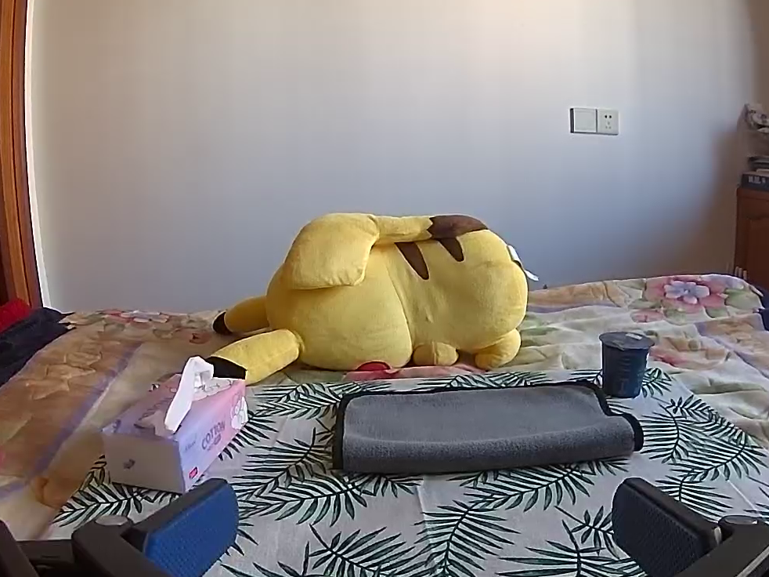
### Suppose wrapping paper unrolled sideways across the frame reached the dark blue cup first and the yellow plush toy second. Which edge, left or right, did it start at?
Right

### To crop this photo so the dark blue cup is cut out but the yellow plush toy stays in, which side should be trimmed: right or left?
Right

